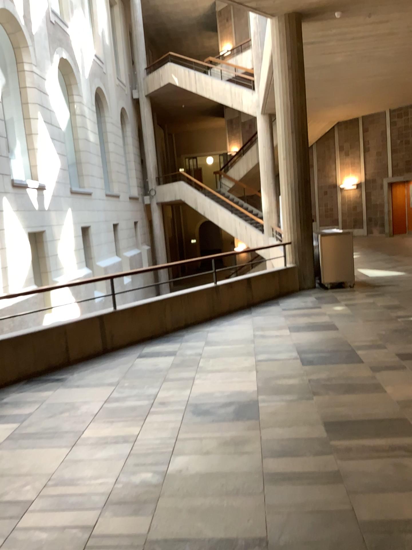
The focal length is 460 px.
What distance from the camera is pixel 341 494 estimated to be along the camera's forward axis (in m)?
2.52

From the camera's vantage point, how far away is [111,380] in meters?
4.62

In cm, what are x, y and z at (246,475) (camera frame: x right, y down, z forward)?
(25, 124, 277)

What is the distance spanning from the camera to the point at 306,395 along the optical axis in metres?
3.82

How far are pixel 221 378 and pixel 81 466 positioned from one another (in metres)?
1.69

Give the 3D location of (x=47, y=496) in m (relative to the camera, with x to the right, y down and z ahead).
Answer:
(-0.94, 1.35, 2.73)

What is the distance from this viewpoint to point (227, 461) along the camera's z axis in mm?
2922

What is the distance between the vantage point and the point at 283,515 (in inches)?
93.7

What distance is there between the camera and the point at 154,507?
8.34 ft

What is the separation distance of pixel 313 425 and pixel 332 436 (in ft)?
0.64

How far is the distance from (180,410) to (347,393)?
139cm

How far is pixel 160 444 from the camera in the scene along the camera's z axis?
3209 mm

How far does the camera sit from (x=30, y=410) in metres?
4.04

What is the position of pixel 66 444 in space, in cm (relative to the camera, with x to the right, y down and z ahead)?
(-101, 128, 334)

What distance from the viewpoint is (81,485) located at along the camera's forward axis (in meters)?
2.80
